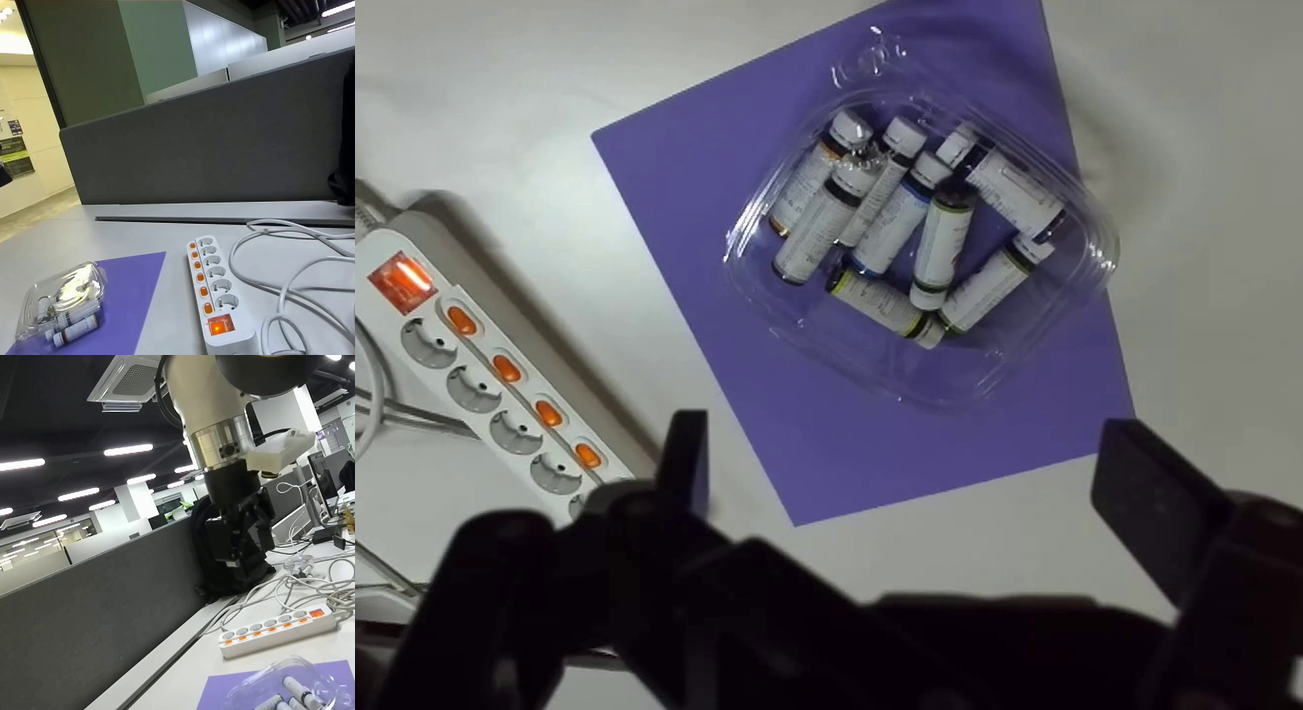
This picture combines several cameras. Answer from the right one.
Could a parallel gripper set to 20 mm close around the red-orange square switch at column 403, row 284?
no
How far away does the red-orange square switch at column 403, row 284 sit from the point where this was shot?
Roughly 46.5 cm from the viewpoint.
